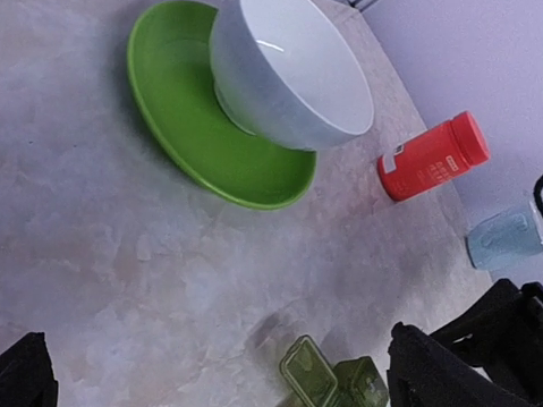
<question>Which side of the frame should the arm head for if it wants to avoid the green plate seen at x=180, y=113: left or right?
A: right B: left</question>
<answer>A</answer>
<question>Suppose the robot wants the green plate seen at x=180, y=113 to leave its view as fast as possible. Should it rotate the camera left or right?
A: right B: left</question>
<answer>A</answer>
